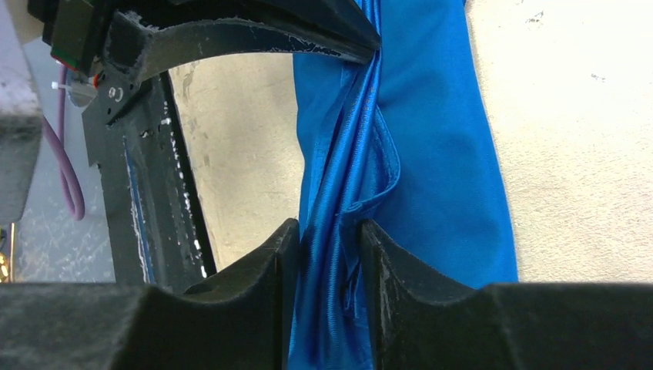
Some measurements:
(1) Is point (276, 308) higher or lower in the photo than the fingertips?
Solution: lower
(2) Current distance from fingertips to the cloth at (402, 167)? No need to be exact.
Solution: ~4 cm
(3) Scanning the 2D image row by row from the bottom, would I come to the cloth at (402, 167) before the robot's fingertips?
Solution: no
